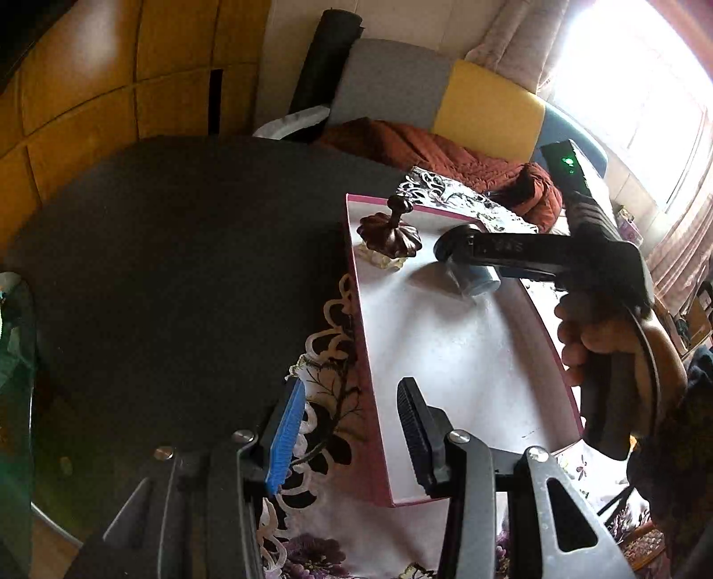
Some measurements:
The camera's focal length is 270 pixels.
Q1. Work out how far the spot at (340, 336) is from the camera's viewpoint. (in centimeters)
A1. 21 cm

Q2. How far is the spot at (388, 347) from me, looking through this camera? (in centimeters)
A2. 21 cm

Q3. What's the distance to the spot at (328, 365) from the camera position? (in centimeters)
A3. 19 cm

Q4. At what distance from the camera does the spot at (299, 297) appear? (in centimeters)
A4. 22 cm

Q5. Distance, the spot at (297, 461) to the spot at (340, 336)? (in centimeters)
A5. 10 cm

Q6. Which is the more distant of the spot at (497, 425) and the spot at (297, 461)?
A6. the spot at (497, 425)

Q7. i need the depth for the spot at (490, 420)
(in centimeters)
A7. 18 cm

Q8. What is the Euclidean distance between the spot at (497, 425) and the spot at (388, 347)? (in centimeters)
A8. 11 cm

